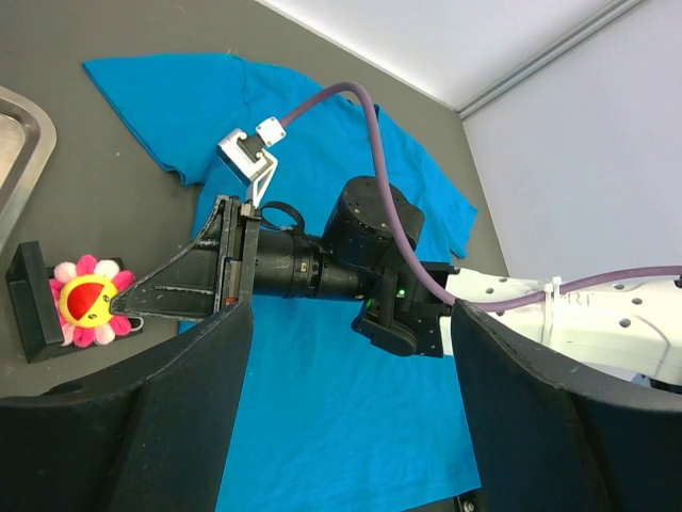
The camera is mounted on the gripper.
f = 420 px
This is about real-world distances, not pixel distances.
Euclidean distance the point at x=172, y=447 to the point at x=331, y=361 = 40.8 cm
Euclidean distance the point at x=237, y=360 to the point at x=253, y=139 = 24.3 cm
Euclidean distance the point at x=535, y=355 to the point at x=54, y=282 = 33.1 cm
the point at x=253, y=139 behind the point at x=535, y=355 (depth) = 24.1 cm
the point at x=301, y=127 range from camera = 58.6 cm
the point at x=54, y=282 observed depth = 30.2 cm
